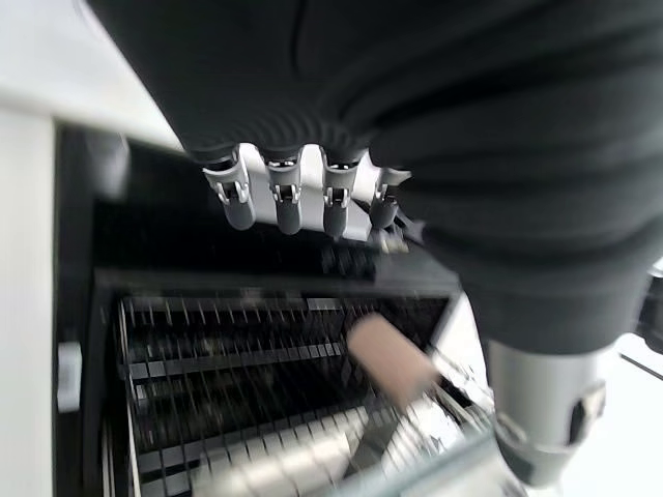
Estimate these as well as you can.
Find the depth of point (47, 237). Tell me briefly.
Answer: Estimated at 9.8 in.
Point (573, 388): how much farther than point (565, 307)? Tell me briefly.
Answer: I'd say 0.8 in.
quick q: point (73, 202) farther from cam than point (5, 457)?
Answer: no
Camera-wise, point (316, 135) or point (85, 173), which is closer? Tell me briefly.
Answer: Point (316, 135) sits closer.
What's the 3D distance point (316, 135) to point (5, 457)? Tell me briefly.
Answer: Estimated: 18.1 in.
